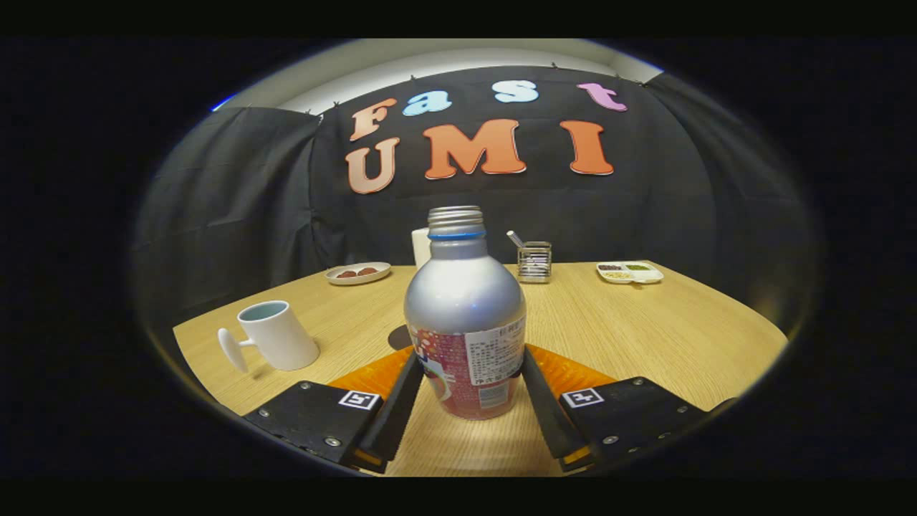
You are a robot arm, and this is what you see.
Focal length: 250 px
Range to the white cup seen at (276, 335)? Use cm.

15.4

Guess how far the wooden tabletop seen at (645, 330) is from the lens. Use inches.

8.5

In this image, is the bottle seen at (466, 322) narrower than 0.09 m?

yes

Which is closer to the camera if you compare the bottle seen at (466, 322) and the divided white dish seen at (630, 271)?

bottle

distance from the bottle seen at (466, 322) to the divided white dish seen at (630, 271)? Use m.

0.429

